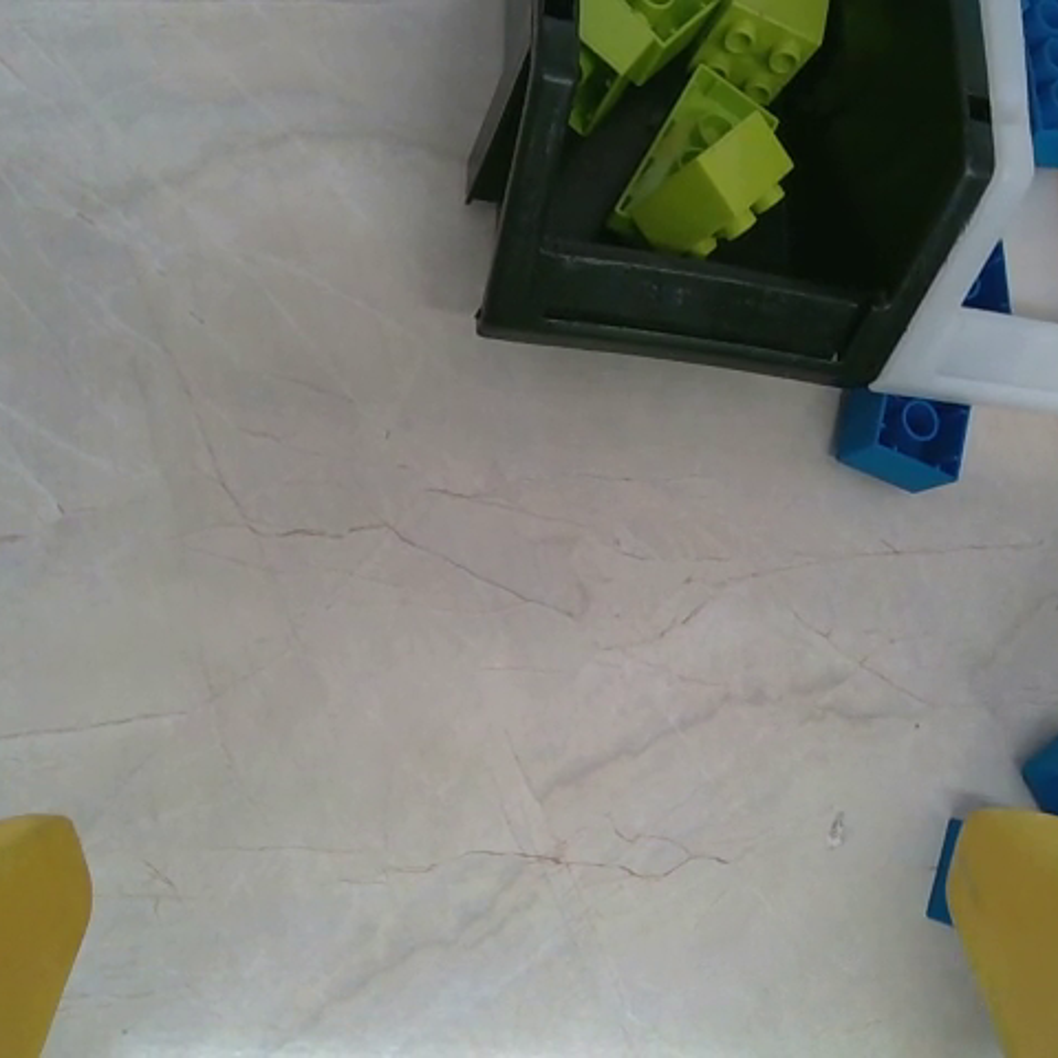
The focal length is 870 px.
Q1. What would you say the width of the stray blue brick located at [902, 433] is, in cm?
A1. 2.7 cm.

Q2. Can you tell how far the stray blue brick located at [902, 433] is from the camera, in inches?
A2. 10.4 in.

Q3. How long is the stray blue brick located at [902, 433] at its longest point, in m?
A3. 0.039 m.

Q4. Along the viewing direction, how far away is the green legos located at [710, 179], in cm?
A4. 22.7 cm.

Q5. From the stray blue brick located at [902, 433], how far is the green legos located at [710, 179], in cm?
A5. 10.0 cm.

